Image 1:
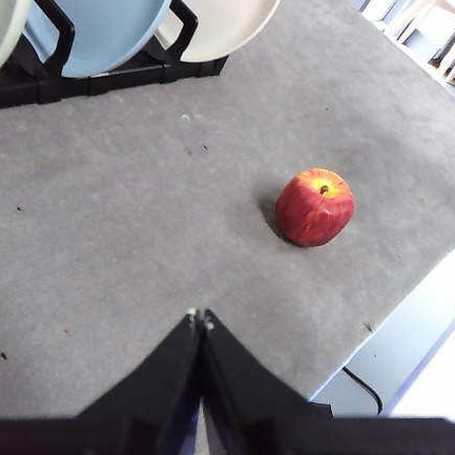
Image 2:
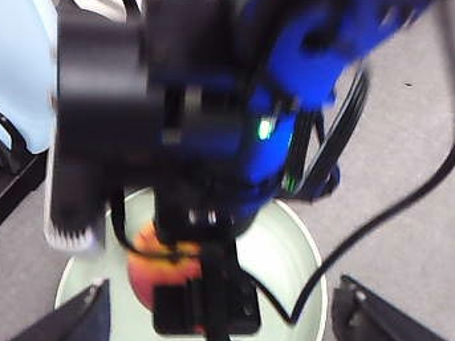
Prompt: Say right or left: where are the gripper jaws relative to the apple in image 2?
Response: right

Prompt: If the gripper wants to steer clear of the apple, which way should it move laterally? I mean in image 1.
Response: left

